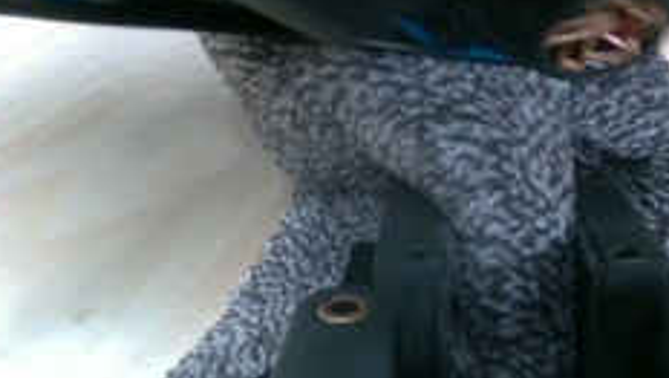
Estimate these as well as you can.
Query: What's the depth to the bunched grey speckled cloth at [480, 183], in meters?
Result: The depth is 0.074 m.
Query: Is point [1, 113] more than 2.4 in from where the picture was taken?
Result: Yes
